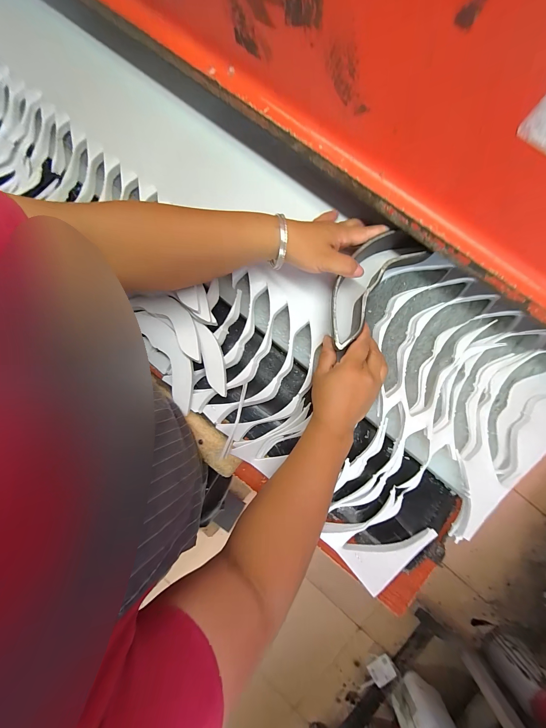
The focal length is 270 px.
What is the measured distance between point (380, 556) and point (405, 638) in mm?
1449

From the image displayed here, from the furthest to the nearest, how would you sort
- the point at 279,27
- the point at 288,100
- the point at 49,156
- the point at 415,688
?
the point at 415,688
the point at 49,156
the point at 288,100
the point at 279,27

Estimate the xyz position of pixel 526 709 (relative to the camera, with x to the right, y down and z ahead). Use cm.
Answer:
(99.3, 135.5, 104.6)

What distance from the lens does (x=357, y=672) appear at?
129.7 centimetres

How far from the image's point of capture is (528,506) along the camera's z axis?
129.8cm

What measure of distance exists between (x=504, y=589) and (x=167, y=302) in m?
1.870

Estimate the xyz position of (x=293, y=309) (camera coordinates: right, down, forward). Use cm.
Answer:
(3.0, -8.0, 39.1)

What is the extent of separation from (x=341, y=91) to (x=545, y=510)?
1.843 m

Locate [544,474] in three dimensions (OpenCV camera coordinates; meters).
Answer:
(1.270, 0.517, 1.246)

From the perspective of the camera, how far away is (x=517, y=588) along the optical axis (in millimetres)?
1221

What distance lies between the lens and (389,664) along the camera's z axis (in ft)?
4.083

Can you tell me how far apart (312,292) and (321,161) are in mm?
159

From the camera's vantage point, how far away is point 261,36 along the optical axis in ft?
0.921

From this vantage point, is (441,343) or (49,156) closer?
(441,343)

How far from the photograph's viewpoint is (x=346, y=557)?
1.221ft

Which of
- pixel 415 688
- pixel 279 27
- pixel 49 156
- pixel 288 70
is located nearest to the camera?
pixel 279 27

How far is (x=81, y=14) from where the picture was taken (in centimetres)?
41.9

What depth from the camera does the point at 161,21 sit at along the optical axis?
33.6 cm

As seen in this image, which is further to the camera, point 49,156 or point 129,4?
point 49,156

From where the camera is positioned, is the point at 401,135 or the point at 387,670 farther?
the point at 387,670

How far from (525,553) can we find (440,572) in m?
0.394

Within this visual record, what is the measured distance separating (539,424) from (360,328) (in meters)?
0.267

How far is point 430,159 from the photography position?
0.283m
